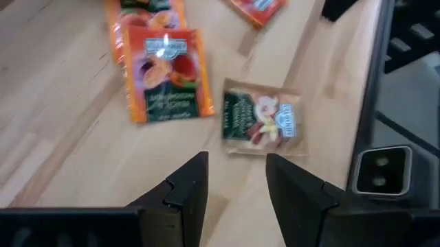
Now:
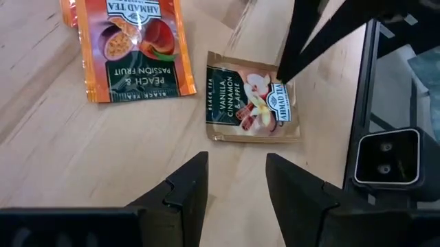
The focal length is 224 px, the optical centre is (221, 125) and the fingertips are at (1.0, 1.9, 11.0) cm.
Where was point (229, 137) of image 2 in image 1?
[242, 150]
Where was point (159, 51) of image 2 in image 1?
[184, 79]
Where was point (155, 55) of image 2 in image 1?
[181, 83]
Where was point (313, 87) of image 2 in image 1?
[319, 106]
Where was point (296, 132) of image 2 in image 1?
[300, 146]
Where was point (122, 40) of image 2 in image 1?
[156, 72]
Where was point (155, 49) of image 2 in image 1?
[181, 78]
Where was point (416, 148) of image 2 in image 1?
[408, 164]
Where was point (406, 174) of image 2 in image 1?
[398, 186]
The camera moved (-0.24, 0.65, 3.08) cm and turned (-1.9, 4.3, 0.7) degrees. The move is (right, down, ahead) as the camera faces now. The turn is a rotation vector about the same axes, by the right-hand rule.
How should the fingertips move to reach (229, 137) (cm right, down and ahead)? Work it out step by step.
In image 1: (242, 150)
Lens distortion: small
With the camera's turn undone = (242, 150) rotated by (1.9, -4.3, -0.7) degrees = (225, 142)
Shift in y = 142 - 137 = 5 px, too small to triangulate
Depth ~ 15.8 cm
Right of the camera = (x - centre x) * depth / focal length = (229 - 221) * 15.8 / 224 = 0.6 cm
Down from the camera = (y - centre y) * depth / focal length = (137 - 125) * 15.8 / 224 = 0.8 cm
From the fingertips = (right, down, depth) - fingertips = (0.6, 0.8, 15.8) - (1.0, 1.9, 11.0) = (-0.4, -1.1, 4.8) cm
Would closing now pinch that exact spot? no
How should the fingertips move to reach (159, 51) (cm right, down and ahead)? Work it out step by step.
In image 1: (184, 79)
Lens distortion: small
With the camera's turn undone = (184, 79) rotated by (1.9, -4.3, -0.7) degrees = (166, 71)
Shift in y = 71 - 51 = 20 px
Pixels from centre = 71 - 125 = -54 px
Depth = (focal length * move down - pixels from centre * move ahead) / shift = (224 * 0.65 - (-54) * 3.08) / 20 = (145.6 - (-166.32)) / 20 = 311.92 / 20 = 15.6 cm
Right of the camera ~ -4.4 cm
Down from the camera ~ -5.3 cm
From the fingertips = (right, down, depth) - fingertips = (-4.4, -5.3, 15.6) - (1.0, 1.9, 11.0) = (-5.4, -7.2, 4.6) cm
Would closing now pinch that exact spot? no
